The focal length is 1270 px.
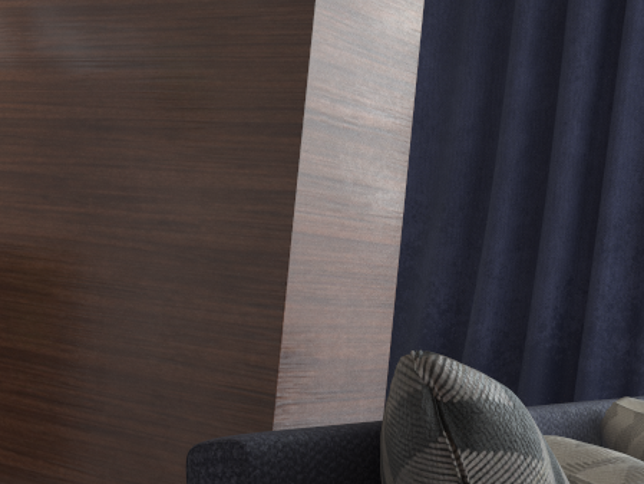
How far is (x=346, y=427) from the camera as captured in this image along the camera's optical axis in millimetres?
1015

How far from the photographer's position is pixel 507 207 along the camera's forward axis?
4102 millimetres

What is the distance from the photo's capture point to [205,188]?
2.74m

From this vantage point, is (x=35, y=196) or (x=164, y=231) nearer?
(x=164, y=231)

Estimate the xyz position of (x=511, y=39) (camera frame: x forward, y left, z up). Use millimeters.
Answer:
(4135, -608, 654)

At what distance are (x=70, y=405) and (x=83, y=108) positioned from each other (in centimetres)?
70

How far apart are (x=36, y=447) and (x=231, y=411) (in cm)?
58

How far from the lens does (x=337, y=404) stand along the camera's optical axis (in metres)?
2.82

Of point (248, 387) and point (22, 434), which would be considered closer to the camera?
point (248, 387)

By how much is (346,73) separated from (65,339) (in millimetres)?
902

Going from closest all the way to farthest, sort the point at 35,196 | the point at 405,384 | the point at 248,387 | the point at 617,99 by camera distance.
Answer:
the point at 405,384 → the point at 248,387 → the point at 35,196 → the point at 617,99

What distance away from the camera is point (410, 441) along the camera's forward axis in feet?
2.40

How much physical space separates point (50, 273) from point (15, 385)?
0.29 m

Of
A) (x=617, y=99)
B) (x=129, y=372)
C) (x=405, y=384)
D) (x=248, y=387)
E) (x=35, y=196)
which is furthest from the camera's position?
(x=617, y=99)

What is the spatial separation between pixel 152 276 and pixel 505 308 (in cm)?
165

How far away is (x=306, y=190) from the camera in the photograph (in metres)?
2.64

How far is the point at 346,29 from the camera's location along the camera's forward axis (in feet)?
8.94

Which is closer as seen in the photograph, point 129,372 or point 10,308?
point 129,372

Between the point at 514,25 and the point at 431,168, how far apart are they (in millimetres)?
549

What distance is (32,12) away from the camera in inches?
121

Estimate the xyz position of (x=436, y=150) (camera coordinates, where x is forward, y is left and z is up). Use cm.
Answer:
(430, -38, 31)

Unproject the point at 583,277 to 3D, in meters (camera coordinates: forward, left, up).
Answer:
(4.05, -0.81, -0.11)

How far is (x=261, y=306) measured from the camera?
264 centimetres
